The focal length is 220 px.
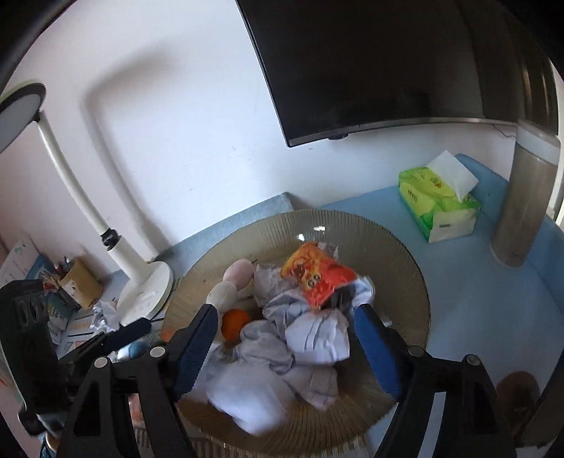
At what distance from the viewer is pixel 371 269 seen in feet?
0.70

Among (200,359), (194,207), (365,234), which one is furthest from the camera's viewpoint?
(194,207)

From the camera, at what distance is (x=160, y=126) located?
0.27 m

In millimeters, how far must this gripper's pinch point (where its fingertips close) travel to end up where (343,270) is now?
85

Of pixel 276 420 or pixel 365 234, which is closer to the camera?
pixel 276 420

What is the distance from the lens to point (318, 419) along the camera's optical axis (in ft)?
0.42

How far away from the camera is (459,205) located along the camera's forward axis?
0.760 ft

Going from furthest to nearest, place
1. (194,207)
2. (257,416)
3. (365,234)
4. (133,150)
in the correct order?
(194,207), (133,150), (365,234), (257,416)

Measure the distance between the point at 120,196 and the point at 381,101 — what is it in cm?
46.7

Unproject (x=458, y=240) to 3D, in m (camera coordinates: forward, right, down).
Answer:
(0.254, 0.267, -0.012)

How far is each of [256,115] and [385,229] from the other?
0.25 metres

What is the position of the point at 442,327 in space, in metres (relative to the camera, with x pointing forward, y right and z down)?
(0.184, 0.178, 0.090)

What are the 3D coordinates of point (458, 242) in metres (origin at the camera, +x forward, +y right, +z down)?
(0.252, 0.264, -0.008)

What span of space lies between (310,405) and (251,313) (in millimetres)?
133

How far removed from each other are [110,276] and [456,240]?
77.0 centimetres

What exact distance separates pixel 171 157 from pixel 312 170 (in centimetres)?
24.9

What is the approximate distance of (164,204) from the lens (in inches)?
14.34

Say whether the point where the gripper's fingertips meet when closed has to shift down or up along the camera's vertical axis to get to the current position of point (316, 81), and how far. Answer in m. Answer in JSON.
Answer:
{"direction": "up", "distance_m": 0.220}

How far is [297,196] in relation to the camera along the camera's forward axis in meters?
0.40

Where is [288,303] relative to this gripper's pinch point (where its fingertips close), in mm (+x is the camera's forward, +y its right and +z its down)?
(85, 3, 20)

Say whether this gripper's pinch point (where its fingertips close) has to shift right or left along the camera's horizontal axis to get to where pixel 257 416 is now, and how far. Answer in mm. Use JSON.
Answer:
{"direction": "left", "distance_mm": 20}

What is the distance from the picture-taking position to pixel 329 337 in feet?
0.53

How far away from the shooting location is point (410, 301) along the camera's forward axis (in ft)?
0.52

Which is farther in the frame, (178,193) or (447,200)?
(178,193)

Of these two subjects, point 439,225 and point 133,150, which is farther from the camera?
point 133,150

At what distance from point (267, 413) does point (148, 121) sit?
1.347 ft

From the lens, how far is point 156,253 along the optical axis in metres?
0.43
